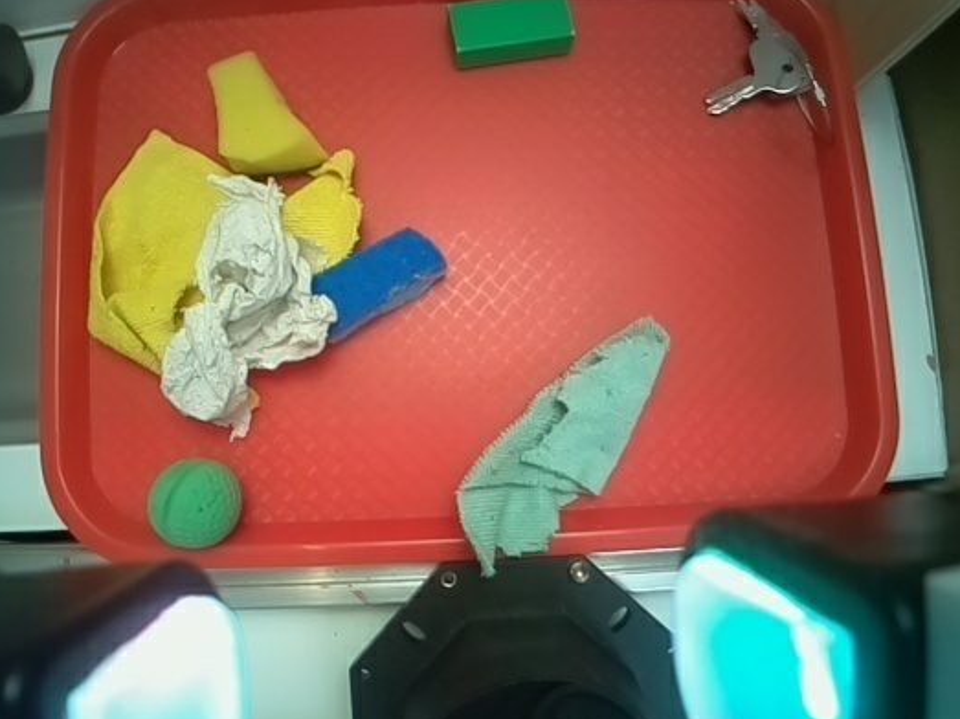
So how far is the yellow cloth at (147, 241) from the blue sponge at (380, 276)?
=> I'd say 0.12 m.
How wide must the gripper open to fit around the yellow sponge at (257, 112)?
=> About 0.04 m.
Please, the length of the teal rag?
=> About 0.14 m, I think.
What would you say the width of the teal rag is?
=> 0.05 m or so.
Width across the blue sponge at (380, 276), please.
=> Around 0.03 m across.
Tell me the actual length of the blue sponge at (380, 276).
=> It measures roughly 0.06 m.
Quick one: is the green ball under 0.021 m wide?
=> No
